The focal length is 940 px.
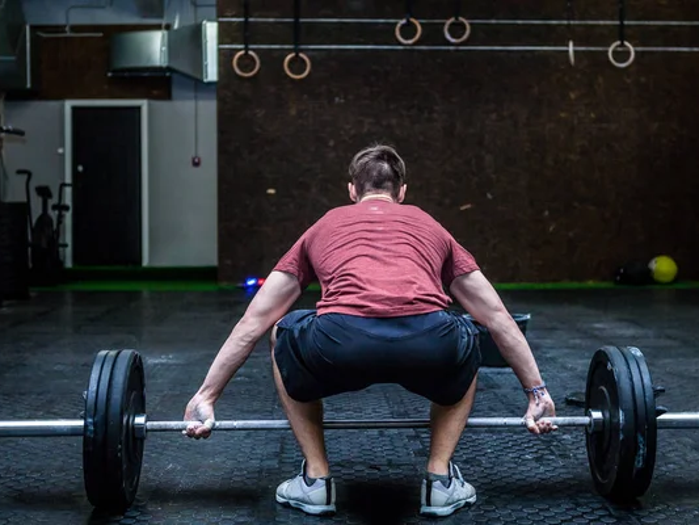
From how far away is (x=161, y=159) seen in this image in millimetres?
9260

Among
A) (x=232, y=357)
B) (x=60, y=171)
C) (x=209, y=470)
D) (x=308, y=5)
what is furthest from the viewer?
(x=60, y=171)

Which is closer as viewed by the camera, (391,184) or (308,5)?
(391,184)

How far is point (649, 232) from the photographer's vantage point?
810 centimetres

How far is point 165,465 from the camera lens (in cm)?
257

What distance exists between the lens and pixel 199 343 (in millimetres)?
4842

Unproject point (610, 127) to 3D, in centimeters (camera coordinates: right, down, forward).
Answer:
(222, -115, 799)

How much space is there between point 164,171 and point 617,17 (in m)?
4.44

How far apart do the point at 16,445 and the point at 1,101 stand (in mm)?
6869

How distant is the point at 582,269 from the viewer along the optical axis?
319 inches

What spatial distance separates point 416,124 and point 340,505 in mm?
6023

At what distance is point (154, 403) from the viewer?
341 cm

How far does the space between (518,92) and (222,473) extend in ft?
19.9

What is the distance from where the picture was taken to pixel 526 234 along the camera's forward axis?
804cm

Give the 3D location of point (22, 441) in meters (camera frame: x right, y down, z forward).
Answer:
(-0.97, 0.53, 2.82)

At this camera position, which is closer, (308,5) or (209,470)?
(209,470)

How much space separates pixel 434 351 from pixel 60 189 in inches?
291

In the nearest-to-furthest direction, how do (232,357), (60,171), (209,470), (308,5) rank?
(232,357) → (209,470) → (308,5) → (60,171)

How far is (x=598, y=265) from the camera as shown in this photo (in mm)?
8112

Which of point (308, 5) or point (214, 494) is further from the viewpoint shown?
point (308, 5)

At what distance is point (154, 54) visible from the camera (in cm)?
854

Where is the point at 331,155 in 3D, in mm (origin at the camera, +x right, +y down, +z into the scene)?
(-154, -897, 7918)

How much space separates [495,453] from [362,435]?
17.4 inches
